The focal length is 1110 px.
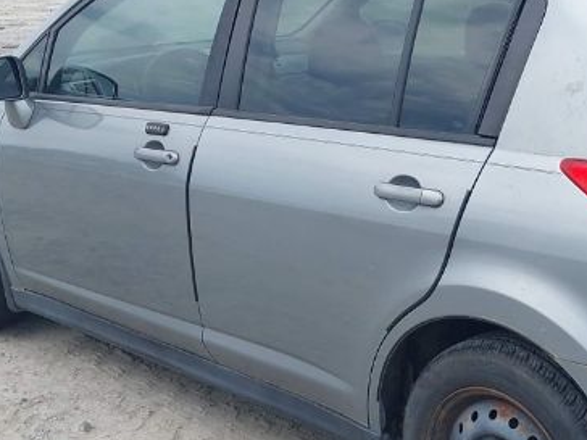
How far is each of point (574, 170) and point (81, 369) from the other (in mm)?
2725

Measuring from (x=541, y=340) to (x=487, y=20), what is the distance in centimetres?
90

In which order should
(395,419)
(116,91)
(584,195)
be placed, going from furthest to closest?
(116,91), (395,419), (584,195)

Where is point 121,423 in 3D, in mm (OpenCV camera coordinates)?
(-628, 752, 4273)

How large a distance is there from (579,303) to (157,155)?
170 cm

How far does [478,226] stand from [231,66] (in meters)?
1.23

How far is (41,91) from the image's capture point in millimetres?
4493

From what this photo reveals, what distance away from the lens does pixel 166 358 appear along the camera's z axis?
4.10m

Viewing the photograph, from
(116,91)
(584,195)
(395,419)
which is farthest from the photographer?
(116,91)

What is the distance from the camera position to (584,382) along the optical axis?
103 inches

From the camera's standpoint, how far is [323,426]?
3.49m

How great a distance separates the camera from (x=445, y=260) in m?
2.89

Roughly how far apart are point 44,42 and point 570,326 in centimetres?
270

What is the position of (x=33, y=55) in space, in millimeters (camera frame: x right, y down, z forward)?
(-1025, -657, 4591)

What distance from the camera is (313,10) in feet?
11.5

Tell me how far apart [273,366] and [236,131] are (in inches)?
29.8

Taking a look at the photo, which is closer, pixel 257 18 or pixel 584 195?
pixel 584 195

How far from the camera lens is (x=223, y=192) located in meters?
3.55

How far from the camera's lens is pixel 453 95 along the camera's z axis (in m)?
3.02

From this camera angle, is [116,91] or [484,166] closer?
[484,166]

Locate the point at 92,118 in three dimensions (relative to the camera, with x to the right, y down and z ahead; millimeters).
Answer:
(-721, -371, 4167)

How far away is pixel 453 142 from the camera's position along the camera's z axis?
296cm
